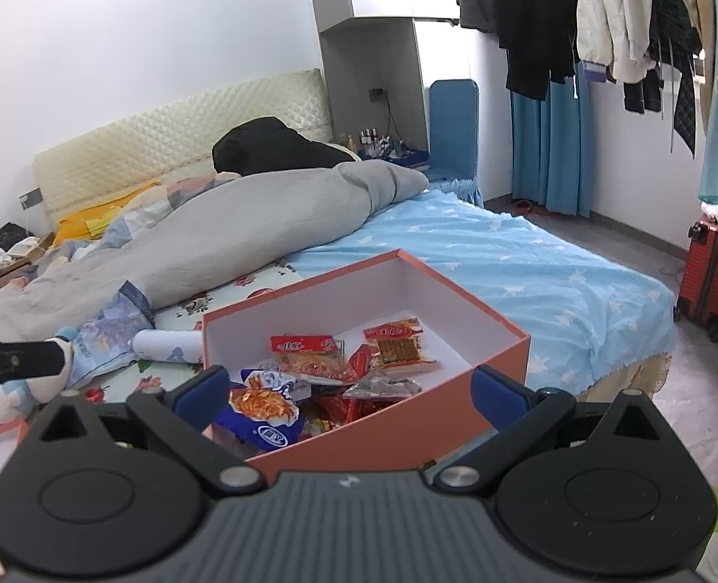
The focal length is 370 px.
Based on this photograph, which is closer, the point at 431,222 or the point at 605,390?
the point at 605,390

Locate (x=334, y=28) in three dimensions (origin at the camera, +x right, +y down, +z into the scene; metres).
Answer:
(-0.134, -1.518, 1.782)

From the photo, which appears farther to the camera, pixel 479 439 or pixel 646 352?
pixel 646 352

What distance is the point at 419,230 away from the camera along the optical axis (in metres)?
0.97

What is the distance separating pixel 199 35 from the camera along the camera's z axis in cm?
167.4

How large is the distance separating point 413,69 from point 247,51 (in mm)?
993

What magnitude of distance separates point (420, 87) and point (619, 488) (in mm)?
2204

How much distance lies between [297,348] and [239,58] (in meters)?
2.02

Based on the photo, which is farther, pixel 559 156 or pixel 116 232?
pixel 559 156

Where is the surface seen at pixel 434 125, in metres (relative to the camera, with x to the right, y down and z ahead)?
(0.426, -0.927, 1.931)

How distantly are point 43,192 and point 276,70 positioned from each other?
1603mm

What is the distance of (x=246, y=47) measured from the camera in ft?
5.97

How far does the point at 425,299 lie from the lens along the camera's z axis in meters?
0.58

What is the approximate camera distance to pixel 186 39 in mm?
1653

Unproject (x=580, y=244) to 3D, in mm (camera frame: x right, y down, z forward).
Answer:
(1286, -260, 1899)

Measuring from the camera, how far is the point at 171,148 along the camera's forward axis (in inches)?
71.53

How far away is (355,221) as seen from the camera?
3.330 ft

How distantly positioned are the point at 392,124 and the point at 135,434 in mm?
2455

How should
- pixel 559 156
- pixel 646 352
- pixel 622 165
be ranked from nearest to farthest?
pixel 646 352 < pixel 622 165 < pixel 559 156

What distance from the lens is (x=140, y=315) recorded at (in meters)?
0.64

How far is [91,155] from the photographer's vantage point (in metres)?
1.61

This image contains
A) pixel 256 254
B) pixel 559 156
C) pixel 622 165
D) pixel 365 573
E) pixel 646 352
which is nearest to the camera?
pixel 365 573

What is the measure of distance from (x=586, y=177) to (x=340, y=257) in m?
1.95
